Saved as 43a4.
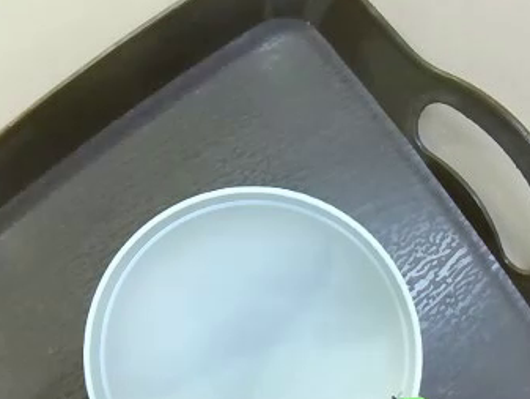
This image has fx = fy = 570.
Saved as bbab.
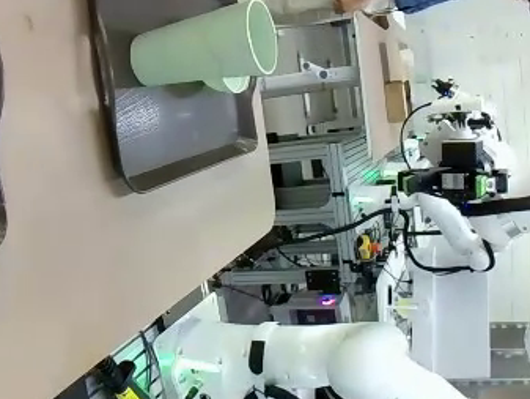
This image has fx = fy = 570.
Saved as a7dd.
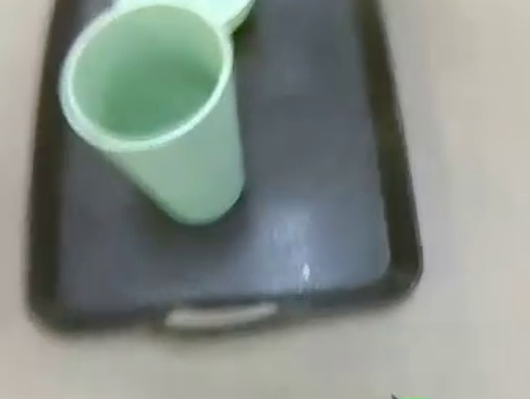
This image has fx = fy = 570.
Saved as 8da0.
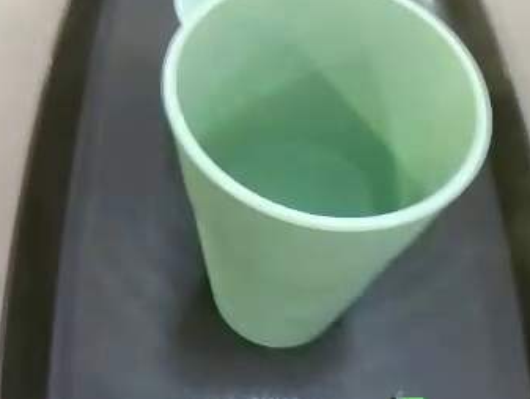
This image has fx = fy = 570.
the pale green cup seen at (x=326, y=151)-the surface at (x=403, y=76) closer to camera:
The surface at (x=403, y=76)
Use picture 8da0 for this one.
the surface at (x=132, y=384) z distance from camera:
0.260 m
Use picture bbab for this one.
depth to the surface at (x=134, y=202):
0.666 m
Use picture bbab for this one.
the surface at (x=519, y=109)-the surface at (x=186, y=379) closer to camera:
The surface at (x=186, y=379)
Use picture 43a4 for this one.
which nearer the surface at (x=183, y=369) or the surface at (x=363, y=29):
The surface at (x=183, y=369)
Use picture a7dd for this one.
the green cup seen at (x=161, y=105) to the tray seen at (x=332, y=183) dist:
0.141 m
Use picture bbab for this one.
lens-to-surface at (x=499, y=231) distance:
0.848 m
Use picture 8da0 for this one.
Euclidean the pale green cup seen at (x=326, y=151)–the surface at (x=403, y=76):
0.057 m
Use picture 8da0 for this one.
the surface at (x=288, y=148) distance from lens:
0.235 m
